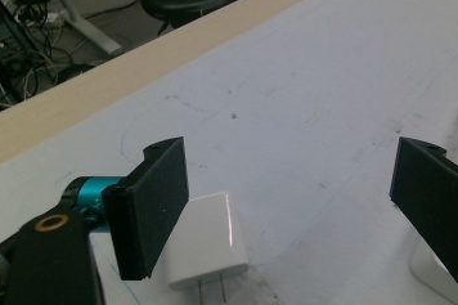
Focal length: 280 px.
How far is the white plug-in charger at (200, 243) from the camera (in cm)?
16.5
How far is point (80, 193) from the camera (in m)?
0.08
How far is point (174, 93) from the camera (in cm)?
27.2
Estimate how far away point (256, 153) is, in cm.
23.3
